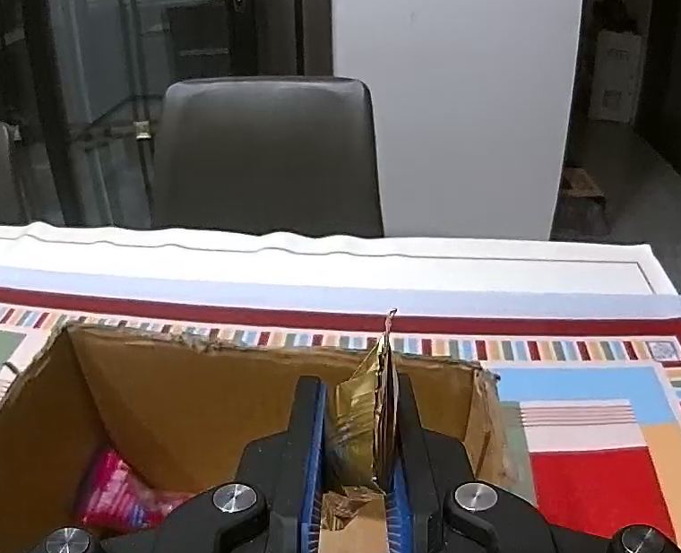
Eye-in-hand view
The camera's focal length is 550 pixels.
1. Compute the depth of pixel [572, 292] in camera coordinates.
536 mm.
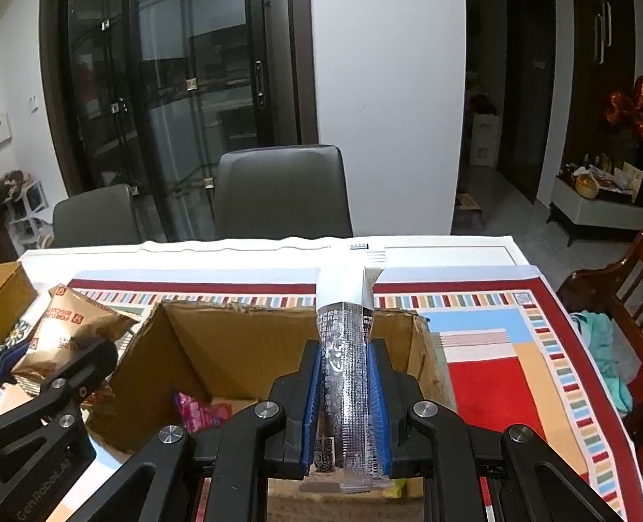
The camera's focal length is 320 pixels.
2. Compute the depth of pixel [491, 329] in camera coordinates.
383 mm.
